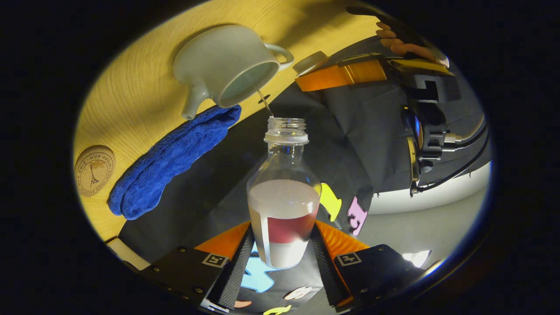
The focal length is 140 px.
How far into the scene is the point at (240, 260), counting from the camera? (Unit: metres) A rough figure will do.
0.07 metres.
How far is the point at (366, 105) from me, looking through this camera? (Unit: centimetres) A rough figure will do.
56 centimetres.
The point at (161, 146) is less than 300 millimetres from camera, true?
Yep.
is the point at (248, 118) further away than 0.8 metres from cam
Nope.
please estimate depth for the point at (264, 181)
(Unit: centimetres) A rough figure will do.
9 centimetres.
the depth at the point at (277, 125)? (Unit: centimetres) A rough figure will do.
9 centimetres.
